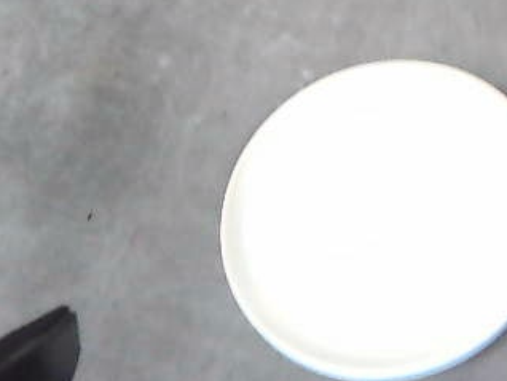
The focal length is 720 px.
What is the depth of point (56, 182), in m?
0.54
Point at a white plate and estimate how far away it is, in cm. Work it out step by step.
Location: (389, 201)
Edge pixels: (387, 61), (387, 380)
Apparent size = 380 - 61 = 319 px
True size ≈ 20.5 cm
Distance from the camera = focal length × true size / apparent size = 720 × 20.5 / 319 = 46.3 cm
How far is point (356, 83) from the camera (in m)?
0.48
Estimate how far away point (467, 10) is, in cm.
51.3
